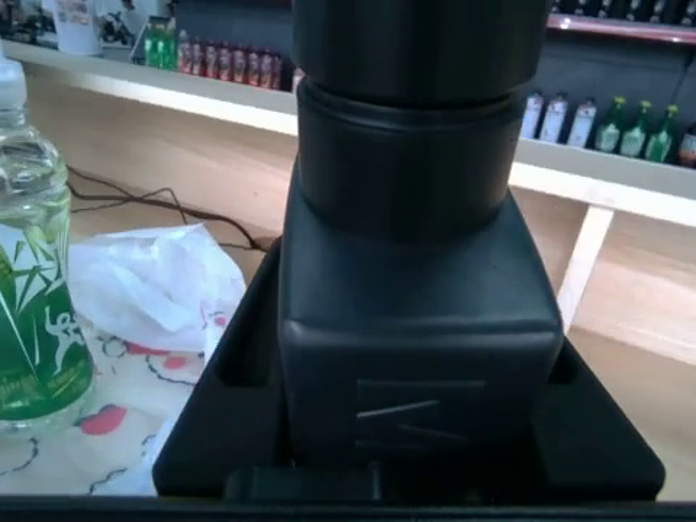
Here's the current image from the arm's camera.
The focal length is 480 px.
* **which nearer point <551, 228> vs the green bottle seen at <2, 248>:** The green bottle seen at <2, 248>
